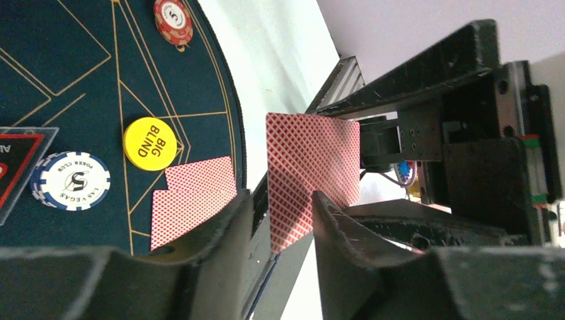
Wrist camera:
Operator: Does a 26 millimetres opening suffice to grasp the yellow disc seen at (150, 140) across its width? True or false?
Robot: False
